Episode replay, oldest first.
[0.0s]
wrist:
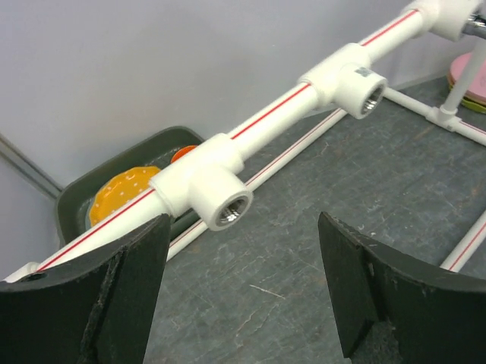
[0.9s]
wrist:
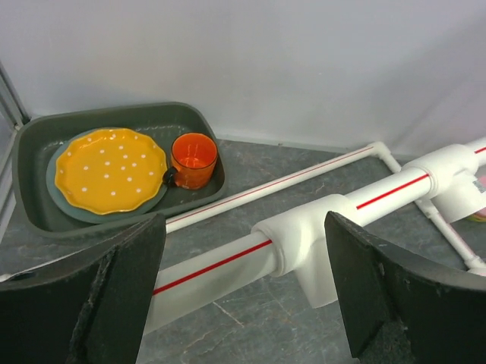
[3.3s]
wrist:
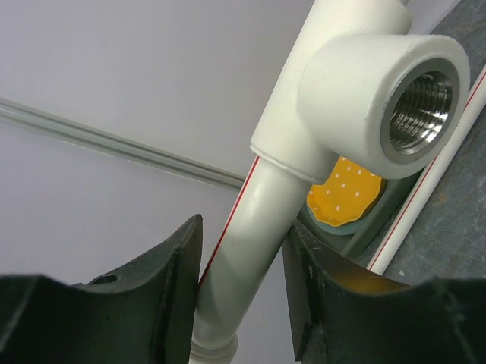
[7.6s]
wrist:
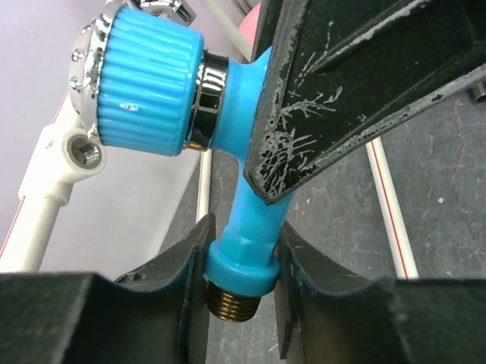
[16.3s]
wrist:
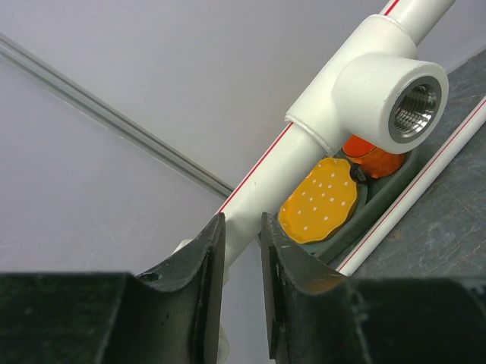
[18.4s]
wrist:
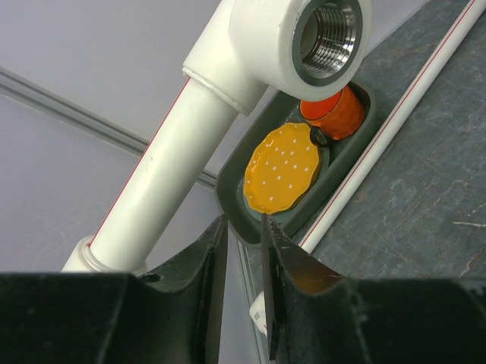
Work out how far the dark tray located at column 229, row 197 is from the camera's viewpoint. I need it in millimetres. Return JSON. {"answer_mm": 672}
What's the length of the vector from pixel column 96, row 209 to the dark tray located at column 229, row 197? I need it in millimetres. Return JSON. {"answer_mm": 273}
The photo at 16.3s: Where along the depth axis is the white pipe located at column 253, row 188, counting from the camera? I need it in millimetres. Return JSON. {"answer_mm": 148}
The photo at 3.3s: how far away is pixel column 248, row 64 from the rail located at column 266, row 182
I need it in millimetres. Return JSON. {"answer_mm": 491}
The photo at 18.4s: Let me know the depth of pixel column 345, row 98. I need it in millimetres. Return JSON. {"answer_mm": 481}
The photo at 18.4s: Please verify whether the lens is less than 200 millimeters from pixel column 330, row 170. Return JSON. {"answer": false}
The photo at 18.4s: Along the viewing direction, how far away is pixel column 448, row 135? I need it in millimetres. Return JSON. {"answer_mm": 419}
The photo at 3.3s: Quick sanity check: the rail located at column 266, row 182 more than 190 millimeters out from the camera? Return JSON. {"answer": false}
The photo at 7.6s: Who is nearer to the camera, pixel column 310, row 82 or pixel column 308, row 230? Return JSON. {"answer": "pixel column 310, row 82"}
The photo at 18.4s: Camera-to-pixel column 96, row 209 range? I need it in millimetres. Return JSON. {"answer_mm": 512}
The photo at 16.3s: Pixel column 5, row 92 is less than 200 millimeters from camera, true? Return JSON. {"answer": false}
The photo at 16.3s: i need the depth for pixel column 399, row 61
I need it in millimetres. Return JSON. {"answer_mm": 115}
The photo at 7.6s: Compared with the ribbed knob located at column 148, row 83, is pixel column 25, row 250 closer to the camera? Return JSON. {"answer": false}
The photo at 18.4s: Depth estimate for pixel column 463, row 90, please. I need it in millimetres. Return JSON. {"answer_mm": 427}
